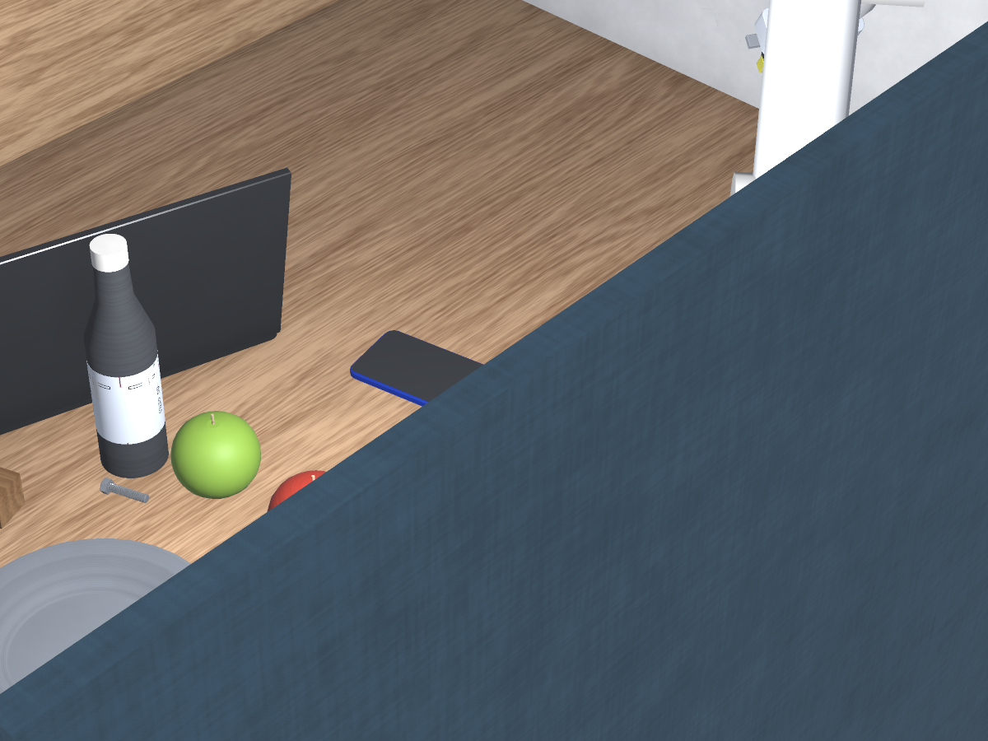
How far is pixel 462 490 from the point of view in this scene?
929mm

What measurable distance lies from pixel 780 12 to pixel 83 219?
788mm

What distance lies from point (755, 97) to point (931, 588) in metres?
0.84

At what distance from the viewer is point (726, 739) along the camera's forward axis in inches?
53.15

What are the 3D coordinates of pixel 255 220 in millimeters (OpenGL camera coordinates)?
(-211, 133, -1754)

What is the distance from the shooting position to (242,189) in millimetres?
1716

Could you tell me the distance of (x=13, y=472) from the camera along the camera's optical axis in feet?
5.56

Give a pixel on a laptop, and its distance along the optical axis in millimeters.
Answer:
(177,277), 1754 millimeters

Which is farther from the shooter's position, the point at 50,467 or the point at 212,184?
the point at 212,184

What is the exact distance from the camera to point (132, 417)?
66.89 inches

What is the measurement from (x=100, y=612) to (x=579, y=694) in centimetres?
60.4

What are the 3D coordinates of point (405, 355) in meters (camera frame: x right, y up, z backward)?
(-0.083, 0.014, -1.870)

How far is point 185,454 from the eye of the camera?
168.3 centimetres

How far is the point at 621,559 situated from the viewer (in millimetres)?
1095

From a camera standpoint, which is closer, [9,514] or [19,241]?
[9,514]

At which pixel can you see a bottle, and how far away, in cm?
(123,368), 166.4 cm

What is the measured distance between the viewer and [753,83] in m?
2.22

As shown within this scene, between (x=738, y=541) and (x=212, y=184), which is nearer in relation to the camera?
(x=738, y=541)

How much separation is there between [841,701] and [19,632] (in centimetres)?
65.1
